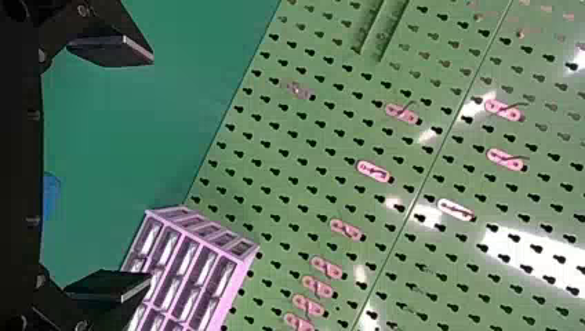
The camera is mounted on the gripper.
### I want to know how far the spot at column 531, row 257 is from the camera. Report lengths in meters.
About 0.650 m

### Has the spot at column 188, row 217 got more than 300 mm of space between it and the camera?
Yes

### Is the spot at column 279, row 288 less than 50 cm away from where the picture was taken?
No

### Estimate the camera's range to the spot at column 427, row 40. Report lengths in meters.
About 0.696 m

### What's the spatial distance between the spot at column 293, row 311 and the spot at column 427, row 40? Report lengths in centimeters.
About 71.3 cm

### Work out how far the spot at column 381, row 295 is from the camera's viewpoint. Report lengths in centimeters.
About 69.5 cm

